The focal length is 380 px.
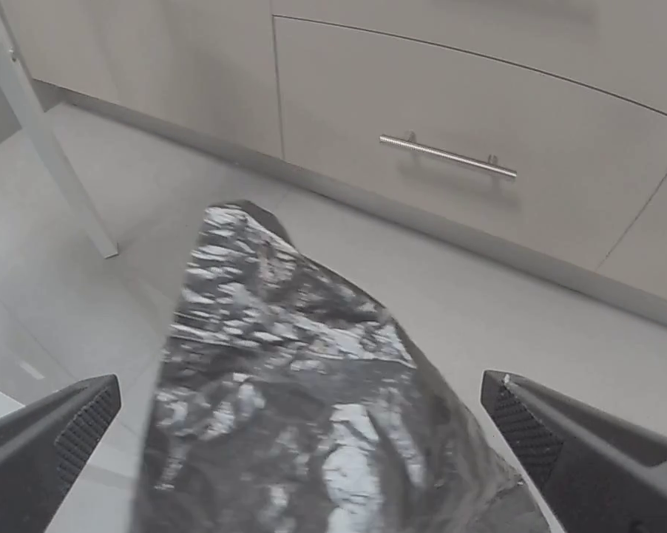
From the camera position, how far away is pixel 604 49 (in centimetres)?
25.7

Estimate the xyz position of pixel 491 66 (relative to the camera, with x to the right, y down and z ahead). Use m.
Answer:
(0.153, -0.180, 0.317)

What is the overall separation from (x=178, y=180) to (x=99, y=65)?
0.275 m

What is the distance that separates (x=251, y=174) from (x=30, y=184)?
0.499m

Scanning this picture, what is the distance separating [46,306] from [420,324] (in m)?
0.565

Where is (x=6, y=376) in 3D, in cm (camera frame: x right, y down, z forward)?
(-46.2, 18.3, 44.0)

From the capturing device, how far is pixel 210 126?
56.5cm

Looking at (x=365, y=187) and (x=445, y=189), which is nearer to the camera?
(x=445, y=189)

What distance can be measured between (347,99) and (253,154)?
29.8 cm

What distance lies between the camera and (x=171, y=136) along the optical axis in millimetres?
739

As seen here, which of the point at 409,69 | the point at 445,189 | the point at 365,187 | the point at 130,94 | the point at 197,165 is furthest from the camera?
the point at 197,165

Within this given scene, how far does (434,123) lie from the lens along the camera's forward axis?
0.394 metres

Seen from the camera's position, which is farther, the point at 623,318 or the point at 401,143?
the point at 623,318

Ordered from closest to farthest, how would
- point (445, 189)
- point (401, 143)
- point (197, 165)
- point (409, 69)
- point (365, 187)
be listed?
point (409, 69) → point (401, 143) → point (445, 189) → point (365, 187) → point (197, 165)

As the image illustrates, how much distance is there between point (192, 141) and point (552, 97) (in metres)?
0.652

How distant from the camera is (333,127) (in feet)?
1.512

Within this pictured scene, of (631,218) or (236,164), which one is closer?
(631,218)

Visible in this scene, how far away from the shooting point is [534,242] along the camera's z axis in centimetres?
45.5

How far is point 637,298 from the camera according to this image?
0.509 m

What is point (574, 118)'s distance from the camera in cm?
31.8

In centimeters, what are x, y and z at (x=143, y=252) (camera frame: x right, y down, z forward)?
(-31.0, -1.5, 58.5)

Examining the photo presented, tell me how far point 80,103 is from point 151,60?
1.665 ft

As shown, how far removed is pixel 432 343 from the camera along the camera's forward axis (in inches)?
20.37
